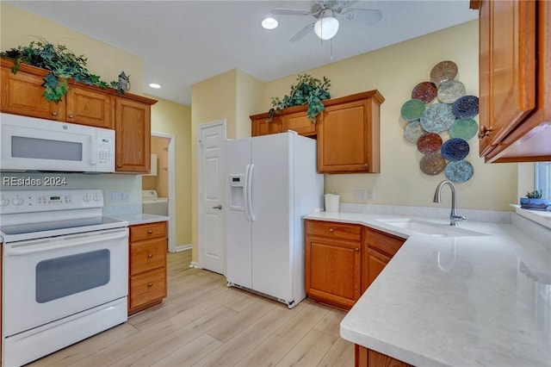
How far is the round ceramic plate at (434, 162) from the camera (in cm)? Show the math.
Edge pixels: (419, 164), (446, 164)
Physical size ≈ 27.4 cm
Apparent size = 446 - 419 = 27 px
Focal length ≈ 250 px
Depth = focal length · physical size / apparent size = 250 · 27.4 / 27 = 253.7 cm
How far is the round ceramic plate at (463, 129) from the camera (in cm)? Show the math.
Edge pixels: (448, 129), (478, 129)
Physical size ≈ 28.1 cm
Apparent size = 478 - 448 = 30 px
Depth = focal length · physical size / apparent size = 250 · 28.1 / 30 = 234.2 cm
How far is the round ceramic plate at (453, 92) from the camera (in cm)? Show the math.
Edge pixels: (437, 91), (466, 91)
Physical size ≈ 28.6 cm
Apparent size = 466 - 437 = 29 px
Depth = focal length · physical size / apparent size = 250 · 28.6 / 29 = 246.6 cm
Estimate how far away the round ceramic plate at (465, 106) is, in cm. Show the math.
Edge pixels: (452, 106), (478, 106)
Physical size ≈ 25.3 cm
Apparent size = 478 - 452 = 26 px
Depth = focal length · physical size / apparent size = 250 · 25.3 / 26 = 243.3 cm
